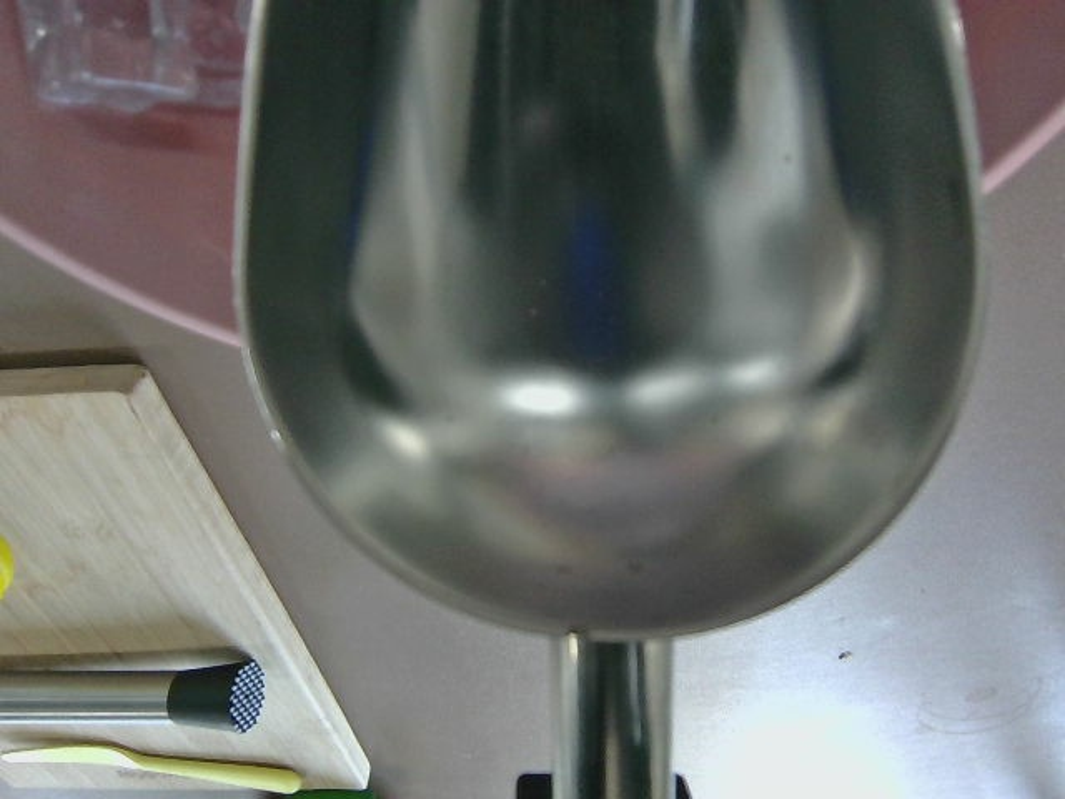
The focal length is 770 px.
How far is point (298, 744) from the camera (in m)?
0.44
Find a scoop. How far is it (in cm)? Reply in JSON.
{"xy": [611, 282], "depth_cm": 12.7}
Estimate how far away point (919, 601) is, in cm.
34.9
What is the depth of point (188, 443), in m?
0.29
